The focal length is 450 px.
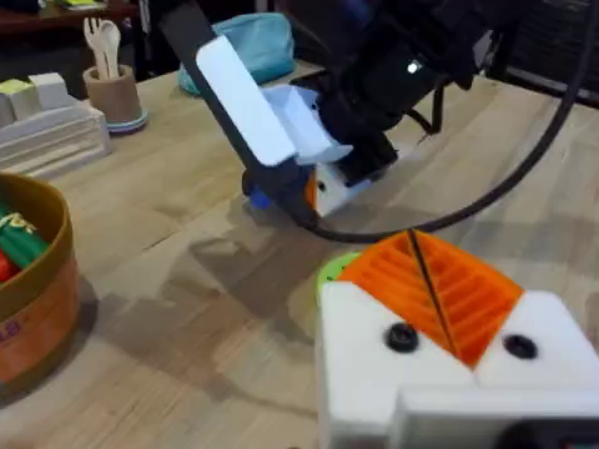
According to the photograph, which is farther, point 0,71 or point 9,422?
point 0,71

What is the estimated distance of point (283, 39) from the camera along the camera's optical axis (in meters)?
0.761

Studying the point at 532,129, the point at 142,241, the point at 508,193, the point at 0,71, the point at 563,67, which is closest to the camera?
the point at 142,241

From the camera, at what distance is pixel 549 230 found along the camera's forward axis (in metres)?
0.498

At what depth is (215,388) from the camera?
1.021 feet

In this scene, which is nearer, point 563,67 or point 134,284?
point 134,284

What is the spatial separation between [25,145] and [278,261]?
11.83 inches

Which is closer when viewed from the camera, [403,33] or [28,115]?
[403,33]

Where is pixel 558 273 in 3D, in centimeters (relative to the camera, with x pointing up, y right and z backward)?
(-4.8, 25.1, -44.0)

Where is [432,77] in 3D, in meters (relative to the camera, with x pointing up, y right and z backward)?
(0.099, 0.090, -0.310)

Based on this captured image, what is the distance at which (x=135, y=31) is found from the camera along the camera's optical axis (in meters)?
2.642

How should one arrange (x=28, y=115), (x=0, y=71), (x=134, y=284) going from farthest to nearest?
(x=0, y=71), (x=28, y=115), (x=134, y=284)

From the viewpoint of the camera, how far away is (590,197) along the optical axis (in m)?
0.559

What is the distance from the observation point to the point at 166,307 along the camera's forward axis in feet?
1.193

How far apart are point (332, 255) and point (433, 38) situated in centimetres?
21.0

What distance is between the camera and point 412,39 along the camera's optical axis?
0.965 ft

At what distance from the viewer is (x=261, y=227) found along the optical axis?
45.6 centimetres

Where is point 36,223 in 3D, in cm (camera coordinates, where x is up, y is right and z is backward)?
(0.0, -19.0, -32.9)

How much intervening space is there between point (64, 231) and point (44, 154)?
0.266m

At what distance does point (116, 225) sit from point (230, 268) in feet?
0.411

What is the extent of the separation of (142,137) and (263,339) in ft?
1.147

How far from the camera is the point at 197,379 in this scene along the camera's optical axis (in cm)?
31.5

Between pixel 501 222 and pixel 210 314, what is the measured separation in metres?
0.332
